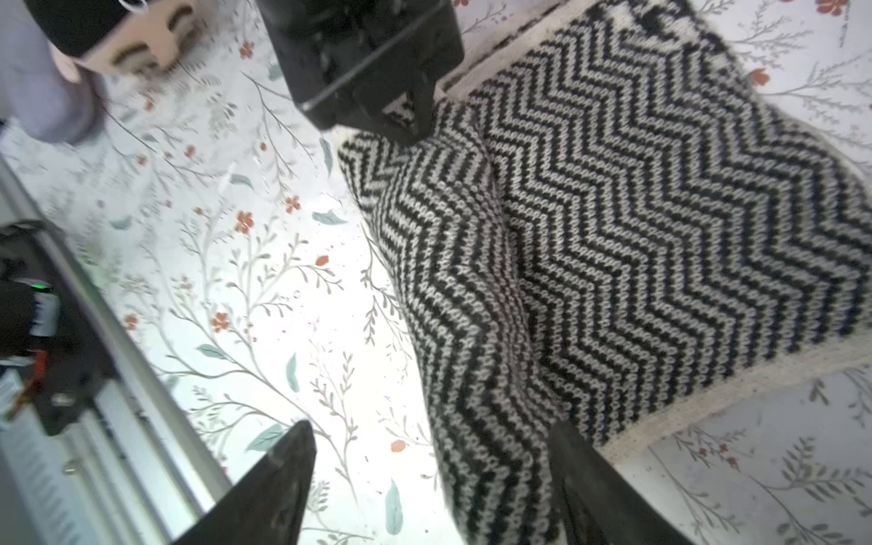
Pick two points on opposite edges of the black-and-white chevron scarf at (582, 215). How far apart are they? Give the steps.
Actual size ≈ 21.9 cm
Opposite edges: (502, 71), (682, 397)
Apparent size = √((682 - 502)² + (397 - 71)²) = 372 px
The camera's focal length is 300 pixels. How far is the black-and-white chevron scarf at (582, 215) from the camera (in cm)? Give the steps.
Distance from the camera = focal length × actual size / apparent size = 300 × 21.9 / 372 = 17.7 cm
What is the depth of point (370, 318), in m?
0.217
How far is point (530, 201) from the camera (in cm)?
19.2
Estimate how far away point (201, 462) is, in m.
0.226
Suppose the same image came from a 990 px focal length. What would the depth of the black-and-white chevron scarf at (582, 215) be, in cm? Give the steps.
Distance from the camera = focal length × actual size / apparent size = 990 × 21.9 / 372 = 58.3 cm
